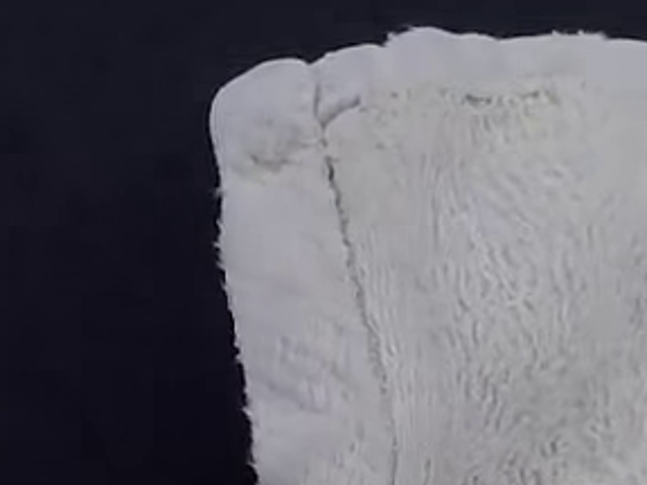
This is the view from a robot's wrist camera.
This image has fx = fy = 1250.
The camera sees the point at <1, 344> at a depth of 190 millimetres.
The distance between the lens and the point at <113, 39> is 214 millimetres.
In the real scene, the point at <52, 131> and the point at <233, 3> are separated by 40 millimetres, point to point.
